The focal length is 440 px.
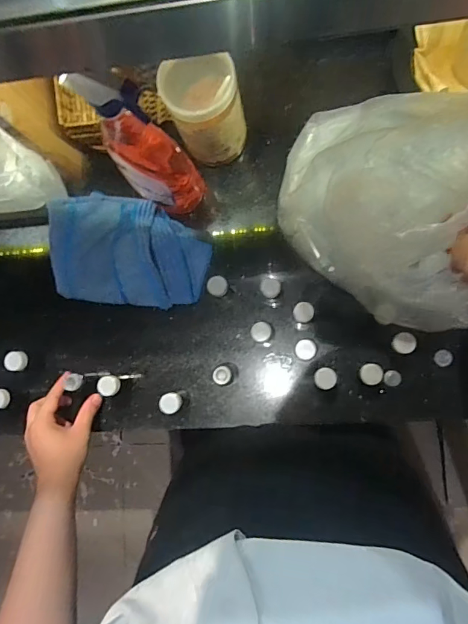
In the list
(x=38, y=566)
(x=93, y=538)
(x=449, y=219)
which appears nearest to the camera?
(x=449, y=219)

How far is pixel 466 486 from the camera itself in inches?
20.94

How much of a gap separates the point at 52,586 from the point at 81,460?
135 mm

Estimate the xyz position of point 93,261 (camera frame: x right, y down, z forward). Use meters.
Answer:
(-0.194, -0.070, 0.613)

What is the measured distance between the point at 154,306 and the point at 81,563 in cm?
124.7

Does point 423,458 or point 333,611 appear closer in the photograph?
point 333,611

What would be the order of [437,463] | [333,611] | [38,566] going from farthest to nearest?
1. [437,463]
2. [38,566]
3. [333,611]

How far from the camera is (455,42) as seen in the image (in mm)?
585

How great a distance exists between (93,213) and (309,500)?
485 millimetres

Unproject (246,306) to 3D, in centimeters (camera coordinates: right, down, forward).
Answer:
(1.7, -0.8, 62.5)

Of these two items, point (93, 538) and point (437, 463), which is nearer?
point (437, 463)

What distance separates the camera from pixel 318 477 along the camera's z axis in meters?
0.603

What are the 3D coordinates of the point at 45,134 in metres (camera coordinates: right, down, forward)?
(-0.251, -0.236, 0.591)

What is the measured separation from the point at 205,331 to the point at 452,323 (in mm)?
313

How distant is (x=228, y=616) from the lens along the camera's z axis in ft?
0.901

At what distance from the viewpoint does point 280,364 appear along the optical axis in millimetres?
606

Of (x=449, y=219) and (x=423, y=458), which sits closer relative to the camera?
(x=449, y=219)

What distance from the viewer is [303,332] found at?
611 mm

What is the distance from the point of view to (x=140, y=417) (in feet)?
2.057

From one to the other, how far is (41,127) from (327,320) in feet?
1.498

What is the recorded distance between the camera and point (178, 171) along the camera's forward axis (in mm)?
553

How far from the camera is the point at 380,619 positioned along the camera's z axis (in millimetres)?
241

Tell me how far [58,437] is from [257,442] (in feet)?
0.866
